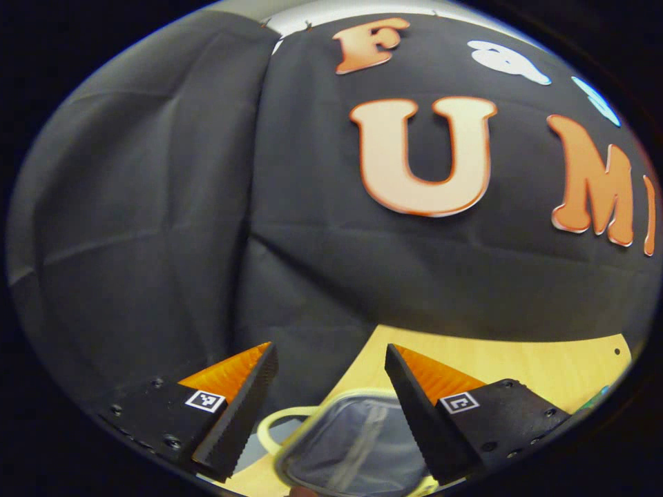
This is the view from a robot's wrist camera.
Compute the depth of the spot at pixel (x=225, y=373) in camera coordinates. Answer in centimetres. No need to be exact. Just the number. 9
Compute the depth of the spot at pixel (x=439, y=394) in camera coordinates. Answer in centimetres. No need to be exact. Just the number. 7
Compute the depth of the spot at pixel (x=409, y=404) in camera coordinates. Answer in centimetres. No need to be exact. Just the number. 8
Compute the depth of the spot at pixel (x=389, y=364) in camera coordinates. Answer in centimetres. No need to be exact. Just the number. 13
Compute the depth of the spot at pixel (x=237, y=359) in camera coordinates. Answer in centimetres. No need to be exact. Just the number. 11
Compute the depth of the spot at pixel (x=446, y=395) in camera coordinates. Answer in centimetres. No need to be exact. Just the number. 7
